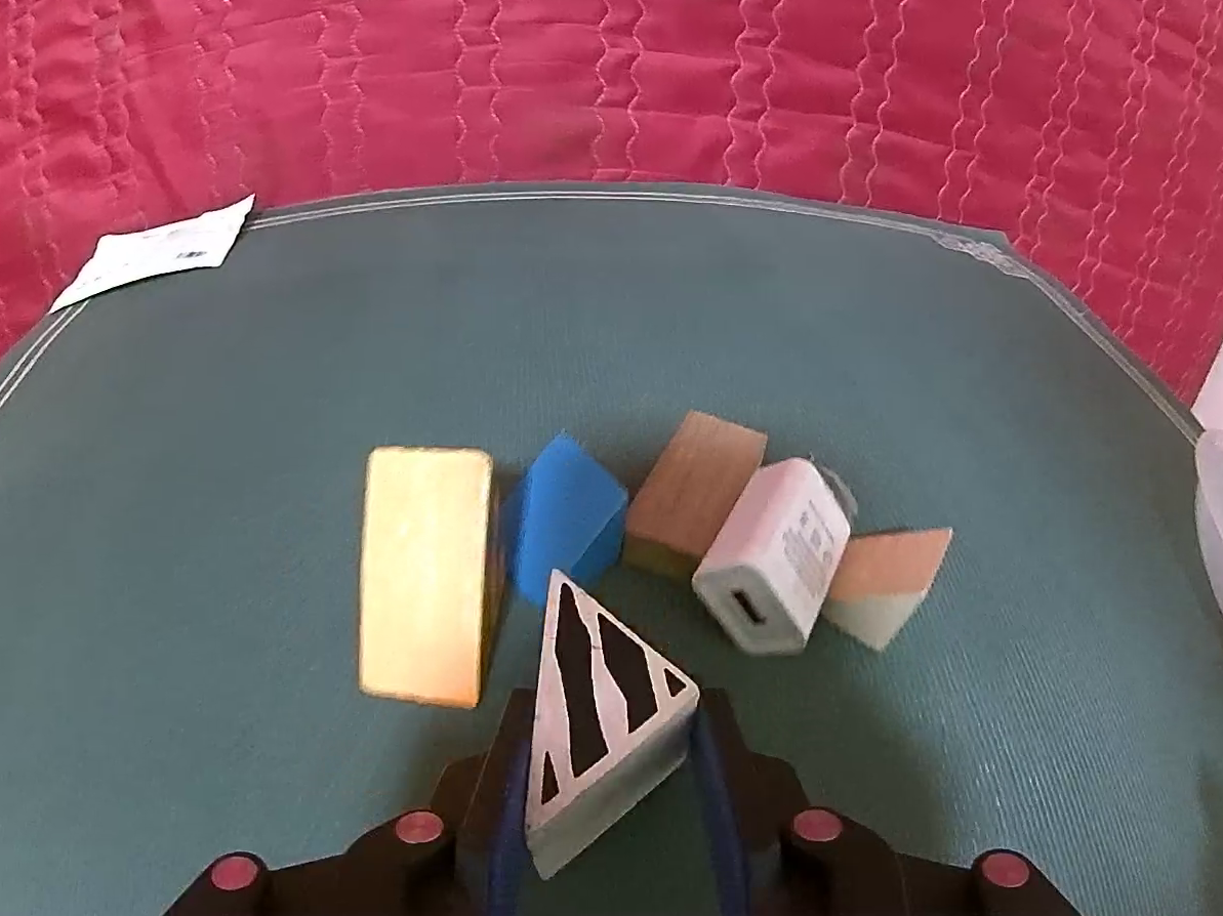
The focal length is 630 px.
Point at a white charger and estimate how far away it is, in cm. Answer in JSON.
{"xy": [775, 571], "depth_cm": 14.2}
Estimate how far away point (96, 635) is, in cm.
13.9
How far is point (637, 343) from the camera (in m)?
0.257
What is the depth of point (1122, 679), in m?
0.158
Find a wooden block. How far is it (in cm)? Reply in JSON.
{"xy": [695, 489], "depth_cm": 17.7}
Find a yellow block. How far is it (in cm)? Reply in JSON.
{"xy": [426, 576], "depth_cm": 13.8}
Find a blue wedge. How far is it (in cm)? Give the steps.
Location: (567, 530)
Edges: (513, 487), (603, 573)
Span in the image = √((603 − 513)² + (573 − 487)²) = 124 px
Real span ≈ 3.3 cm
Distance = focal length × real span ÷ span in the image = 630 × 3.3 ÷ 124 = 16.8 cm
